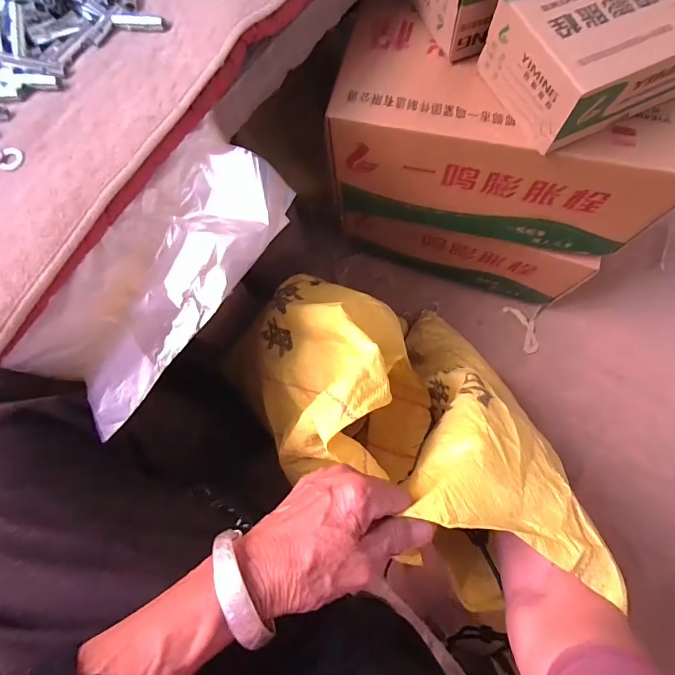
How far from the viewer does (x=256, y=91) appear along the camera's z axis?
0.358 m

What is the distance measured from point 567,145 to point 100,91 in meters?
0.425

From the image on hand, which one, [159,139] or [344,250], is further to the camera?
[344,250]

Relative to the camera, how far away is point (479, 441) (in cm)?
31.2

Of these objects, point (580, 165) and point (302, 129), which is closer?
point (580, 165)

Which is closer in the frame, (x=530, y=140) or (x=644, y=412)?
(x=530, y=140)

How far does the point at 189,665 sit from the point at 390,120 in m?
0.448

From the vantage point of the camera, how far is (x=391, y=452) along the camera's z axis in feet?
1.661

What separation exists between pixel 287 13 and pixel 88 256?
276 mm

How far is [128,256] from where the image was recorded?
32.8 cm

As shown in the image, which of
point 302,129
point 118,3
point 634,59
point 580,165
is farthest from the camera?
point 302,129

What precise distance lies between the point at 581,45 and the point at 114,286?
44.4 centimetres

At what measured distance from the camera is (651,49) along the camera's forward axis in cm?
28.9

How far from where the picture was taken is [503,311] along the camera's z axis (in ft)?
2.265

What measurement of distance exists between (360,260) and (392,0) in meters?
0.393

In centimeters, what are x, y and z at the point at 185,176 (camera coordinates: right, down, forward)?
(-12.9, -14.0, 32.7)

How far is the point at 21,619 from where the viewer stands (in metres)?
0.236

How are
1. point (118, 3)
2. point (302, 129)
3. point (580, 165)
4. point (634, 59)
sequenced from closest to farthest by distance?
point (634, 59) < point (118, 3) < point (580, 165) < point (302, 129)

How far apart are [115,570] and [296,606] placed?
11.4 centimetres

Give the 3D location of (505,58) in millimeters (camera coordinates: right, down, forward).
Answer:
(164, -272, 343)

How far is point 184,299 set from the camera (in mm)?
304

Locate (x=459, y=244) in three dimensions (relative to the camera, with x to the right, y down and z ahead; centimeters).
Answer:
(19.3, -14.8, 58.4)

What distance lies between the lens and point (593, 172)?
377mm
